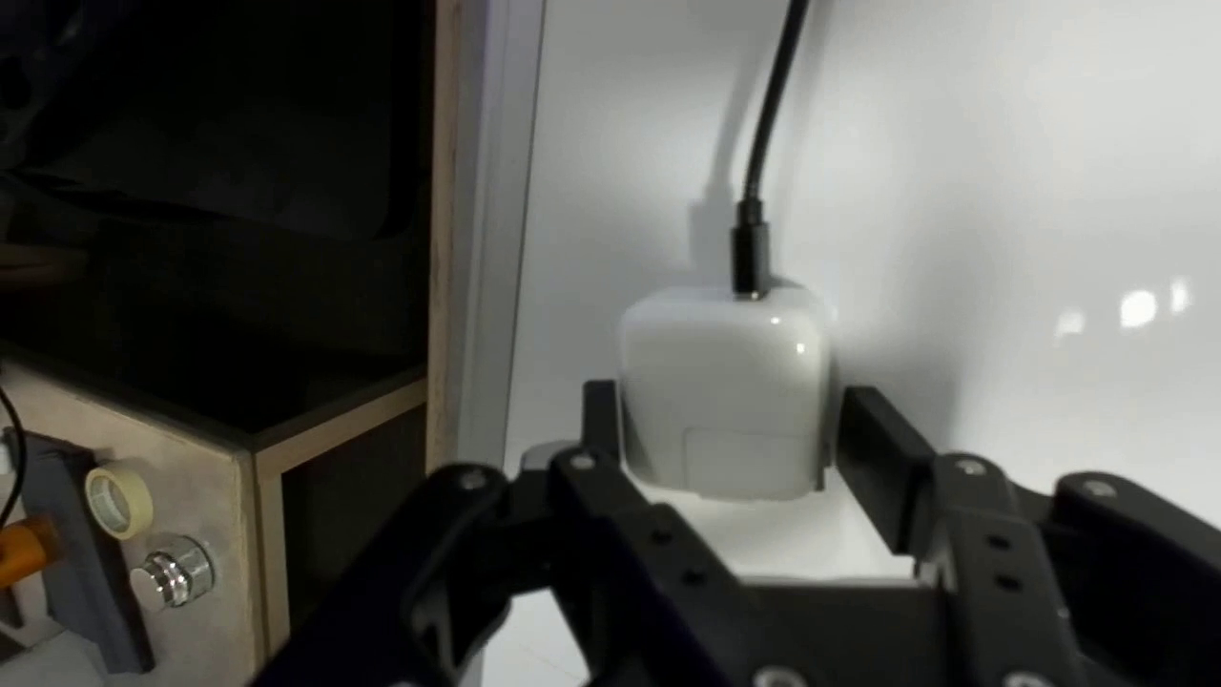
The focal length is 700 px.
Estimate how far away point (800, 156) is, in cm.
16.7
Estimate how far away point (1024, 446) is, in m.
0.16
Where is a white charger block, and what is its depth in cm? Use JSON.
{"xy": [722, 356], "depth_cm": 15.5}
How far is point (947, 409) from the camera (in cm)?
16.7
